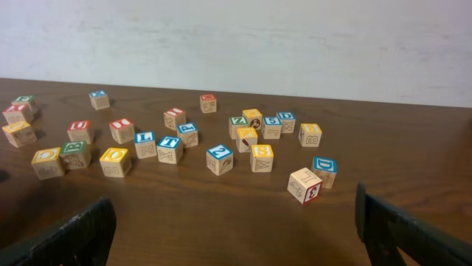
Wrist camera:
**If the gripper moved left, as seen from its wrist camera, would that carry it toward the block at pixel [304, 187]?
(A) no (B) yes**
A

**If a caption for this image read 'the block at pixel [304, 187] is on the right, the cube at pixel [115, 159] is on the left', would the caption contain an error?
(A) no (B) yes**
A

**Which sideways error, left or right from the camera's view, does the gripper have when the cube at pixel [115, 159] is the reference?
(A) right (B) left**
A

